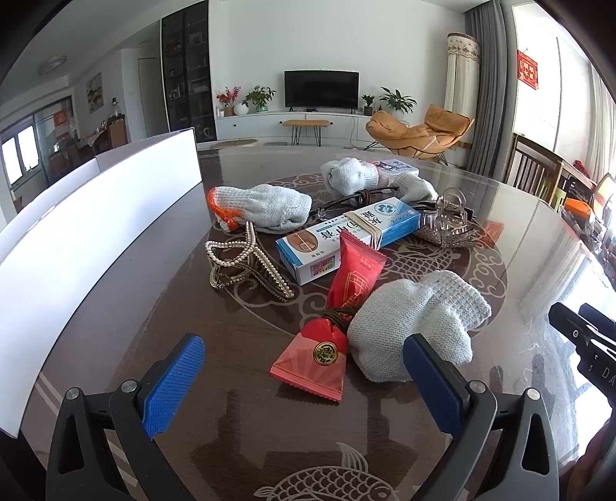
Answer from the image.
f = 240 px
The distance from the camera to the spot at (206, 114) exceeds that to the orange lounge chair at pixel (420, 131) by 121 centimetres.
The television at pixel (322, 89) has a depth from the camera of 225 centimetres.
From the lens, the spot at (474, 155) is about 189 centimetres away.
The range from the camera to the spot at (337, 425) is 11 centimetres.
